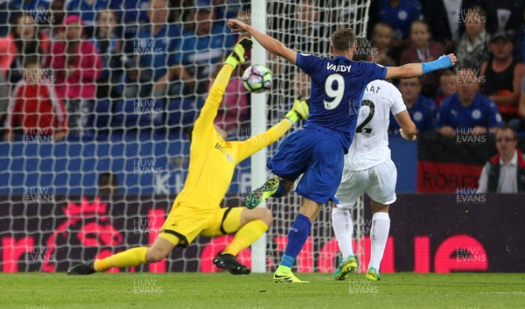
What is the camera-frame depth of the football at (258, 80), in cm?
891.4
